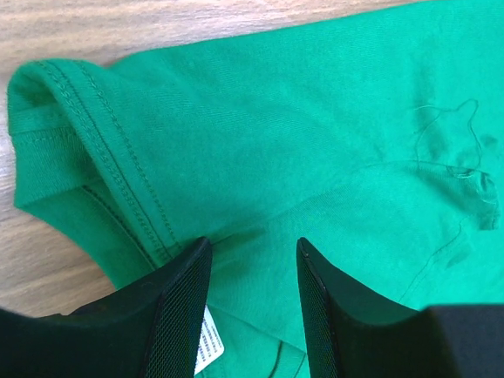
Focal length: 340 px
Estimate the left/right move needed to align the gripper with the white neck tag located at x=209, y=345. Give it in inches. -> left: 0.8
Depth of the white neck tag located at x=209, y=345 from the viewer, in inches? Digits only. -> 6.2
